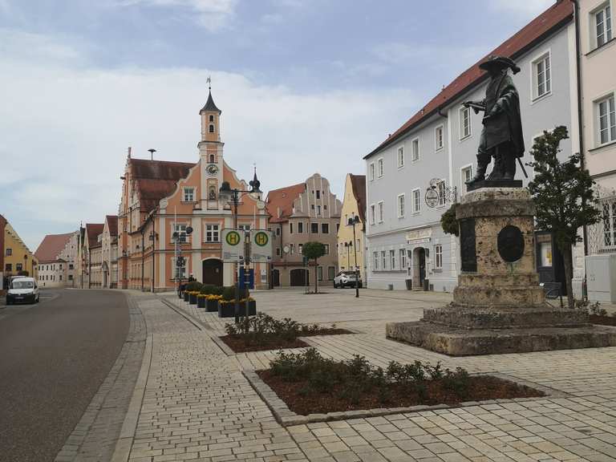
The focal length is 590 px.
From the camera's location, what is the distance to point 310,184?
7369 centimetres

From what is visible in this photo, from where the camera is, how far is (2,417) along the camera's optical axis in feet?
20.9

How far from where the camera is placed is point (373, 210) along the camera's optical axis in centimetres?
4600

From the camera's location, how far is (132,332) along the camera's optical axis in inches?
645

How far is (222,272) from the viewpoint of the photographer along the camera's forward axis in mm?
56938

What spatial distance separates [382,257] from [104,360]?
34530 mm

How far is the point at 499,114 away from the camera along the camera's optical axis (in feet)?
37.6

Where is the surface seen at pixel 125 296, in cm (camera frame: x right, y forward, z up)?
(-1455, 4709, -521)

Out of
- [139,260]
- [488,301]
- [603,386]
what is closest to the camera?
[603,386]

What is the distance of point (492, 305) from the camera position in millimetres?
10406

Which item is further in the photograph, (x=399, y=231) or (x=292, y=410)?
(x=399, y=231)

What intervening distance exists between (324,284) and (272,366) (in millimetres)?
63963

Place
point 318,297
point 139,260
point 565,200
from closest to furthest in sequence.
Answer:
point 565,200 → point 318,297 → point 139,260

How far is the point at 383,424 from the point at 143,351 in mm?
7816

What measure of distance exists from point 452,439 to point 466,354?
15.1 ft

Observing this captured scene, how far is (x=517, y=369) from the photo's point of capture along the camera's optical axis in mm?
7980

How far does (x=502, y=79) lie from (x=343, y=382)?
7647 millimetres

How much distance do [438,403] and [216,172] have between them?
53932 millimetres

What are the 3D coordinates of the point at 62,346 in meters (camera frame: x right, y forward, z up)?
(-5.47, 13.18, -2.57)

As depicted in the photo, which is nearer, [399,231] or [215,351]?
[215,351]

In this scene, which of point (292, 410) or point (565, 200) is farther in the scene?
point (565, 200)

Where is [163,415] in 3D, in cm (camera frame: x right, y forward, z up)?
(-150, 612, -191)

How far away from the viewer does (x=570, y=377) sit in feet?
23.9
